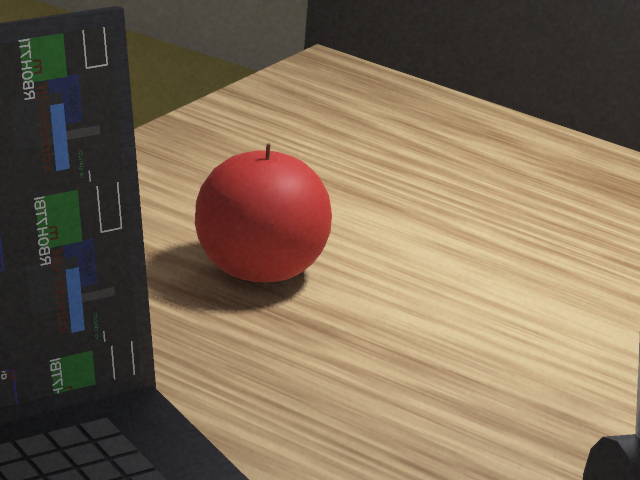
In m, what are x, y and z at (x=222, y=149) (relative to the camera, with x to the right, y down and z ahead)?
(-0.068, -0.063, 1.548)

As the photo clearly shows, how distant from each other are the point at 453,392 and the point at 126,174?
231 mm

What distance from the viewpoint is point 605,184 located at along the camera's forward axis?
5.070 ft

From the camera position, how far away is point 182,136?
5.127 ft

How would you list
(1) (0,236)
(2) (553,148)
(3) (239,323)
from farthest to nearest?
(2) (553,148), (3) (239,323), (1) (0,236)

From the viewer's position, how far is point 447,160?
1561 millimetres

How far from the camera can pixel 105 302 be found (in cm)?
121.0

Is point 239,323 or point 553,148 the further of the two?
point 553,148

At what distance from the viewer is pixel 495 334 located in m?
1.34

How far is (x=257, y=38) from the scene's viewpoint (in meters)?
3.72

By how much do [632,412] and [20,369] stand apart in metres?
0.35

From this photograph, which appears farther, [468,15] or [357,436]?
[468,15]

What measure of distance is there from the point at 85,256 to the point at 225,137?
382 millimetres

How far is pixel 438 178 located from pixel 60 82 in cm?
42.4

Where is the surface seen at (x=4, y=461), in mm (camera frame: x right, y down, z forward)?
(-163, 115, 1155)

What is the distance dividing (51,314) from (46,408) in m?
0.05

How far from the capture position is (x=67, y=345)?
1.20 metres

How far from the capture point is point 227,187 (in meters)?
1.34

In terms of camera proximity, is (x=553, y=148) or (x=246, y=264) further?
(x=553, y=148)

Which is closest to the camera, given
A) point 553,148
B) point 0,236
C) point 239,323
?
point 0,236

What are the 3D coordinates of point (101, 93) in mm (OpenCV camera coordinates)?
(-116, -78, 1186)

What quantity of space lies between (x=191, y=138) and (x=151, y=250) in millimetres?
174

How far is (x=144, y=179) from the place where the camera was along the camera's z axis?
1496 millimetres
